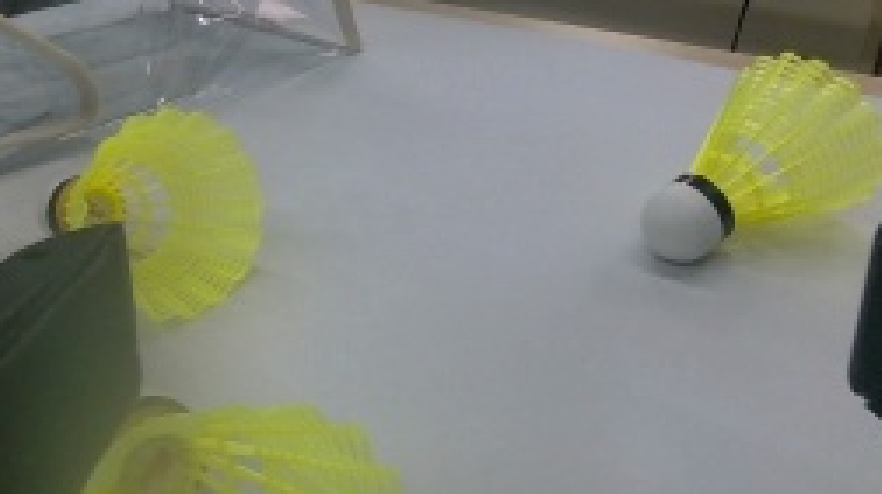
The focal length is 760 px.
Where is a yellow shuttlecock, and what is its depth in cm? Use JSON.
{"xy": [796, 152], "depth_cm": 25.3}
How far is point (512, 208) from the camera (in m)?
0.298
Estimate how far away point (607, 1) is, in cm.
180.2
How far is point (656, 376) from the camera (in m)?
0.211
